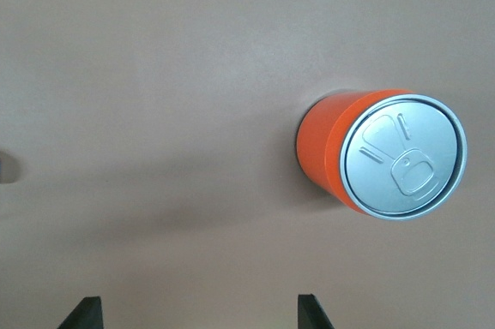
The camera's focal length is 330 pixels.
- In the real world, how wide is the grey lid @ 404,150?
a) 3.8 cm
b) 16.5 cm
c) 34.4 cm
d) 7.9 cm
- b) 16.5 cm
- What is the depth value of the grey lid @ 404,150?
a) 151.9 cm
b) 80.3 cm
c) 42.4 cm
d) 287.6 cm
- c) 42.4 cm
